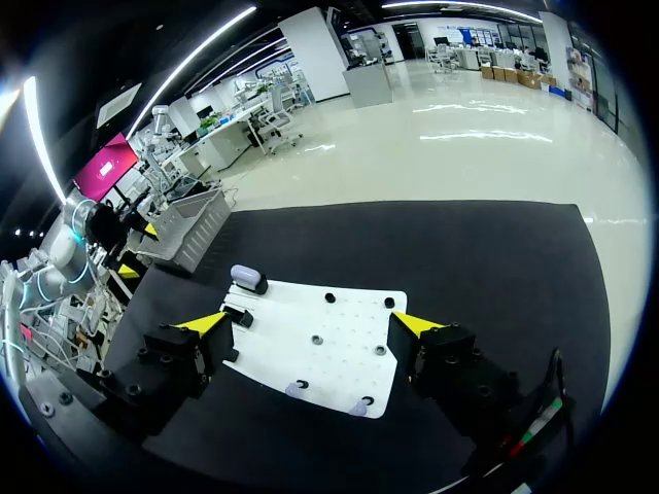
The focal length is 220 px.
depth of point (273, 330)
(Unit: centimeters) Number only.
28.7
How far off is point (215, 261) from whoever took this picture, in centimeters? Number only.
45.5
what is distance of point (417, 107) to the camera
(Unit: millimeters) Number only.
2582
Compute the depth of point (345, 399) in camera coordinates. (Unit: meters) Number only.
0.194
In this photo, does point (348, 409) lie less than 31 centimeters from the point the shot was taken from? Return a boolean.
true
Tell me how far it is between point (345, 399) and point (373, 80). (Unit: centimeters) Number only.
401.1
